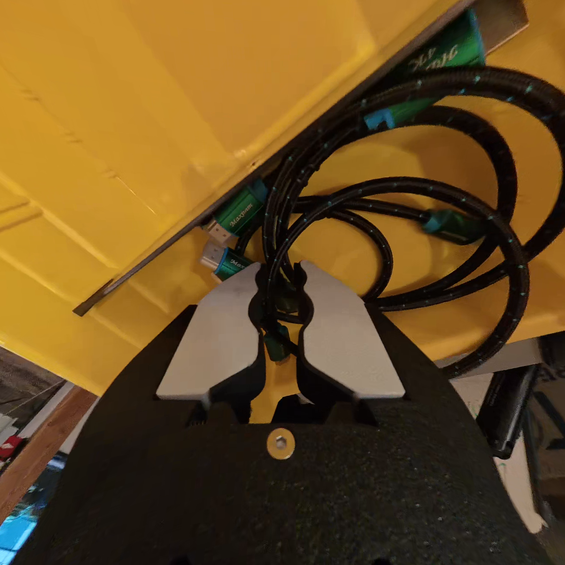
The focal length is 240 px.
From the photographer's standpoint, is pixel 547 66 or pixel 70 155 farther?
pixel 70 155

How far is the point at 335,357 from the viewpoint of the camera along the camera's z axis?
0.073 metres

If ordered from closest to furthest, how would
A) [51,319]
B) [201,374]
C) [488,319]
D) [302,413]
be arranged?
1. [201,374]
2. [51,319]
3. [488,319]
4. [302,413]

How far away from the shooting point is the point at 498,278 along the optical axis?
0.401 ft

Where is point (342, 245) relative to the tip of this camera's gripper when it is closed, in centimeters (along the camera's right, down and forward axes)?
(4.1, -1.5, 1.3)

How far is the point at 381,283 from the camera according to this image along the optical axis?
16.4 cm

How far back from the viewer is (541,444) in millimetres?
1409

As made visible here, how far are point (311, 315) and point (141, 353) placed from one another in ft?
0.191

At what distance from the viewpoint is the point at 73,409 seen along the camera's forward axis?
5.973 feet

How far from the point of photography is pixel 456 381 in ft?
1.098

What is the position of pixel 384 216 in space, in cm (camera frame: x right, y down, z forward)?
(6.1, -3.9, 14.2)

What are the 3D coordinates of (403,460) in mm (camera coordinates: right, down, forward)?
(24, 36, 47)

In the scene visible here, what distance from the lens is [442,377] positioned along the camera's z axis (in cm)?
6.7

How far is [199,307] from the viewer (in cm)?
9.3

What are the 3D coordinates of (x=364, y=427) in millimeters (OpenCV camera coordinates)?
(18, 32, 52)

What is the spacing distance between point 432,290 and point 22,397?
5.619 meters

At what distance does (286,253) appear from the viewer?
12.1 cm

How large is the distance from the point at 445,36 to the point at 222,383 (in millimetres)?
115

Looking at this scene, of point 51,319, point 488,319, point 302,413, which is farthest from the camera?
point 302,413

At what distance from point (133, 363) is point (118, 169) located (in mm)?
131

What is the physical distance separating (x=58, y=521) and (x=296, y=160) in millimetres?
116

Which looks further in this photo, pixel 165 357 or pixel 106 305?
pixel 106 305

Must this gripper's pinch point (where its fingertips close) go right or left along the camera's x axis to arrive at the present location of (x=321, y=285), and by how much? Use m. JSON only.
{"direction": "right", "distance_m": 0.018}

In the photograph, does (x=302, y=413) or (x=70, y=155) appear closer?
(x=70, y=155)

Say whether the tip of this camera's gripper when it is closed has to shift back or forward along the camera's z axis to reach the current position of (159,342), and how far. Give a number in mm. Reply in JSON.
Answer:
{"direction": "back", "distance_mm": 66}

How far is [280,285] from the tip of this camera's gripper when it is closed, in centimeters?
1.2

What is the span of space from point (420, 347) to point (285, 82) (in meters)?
0.157
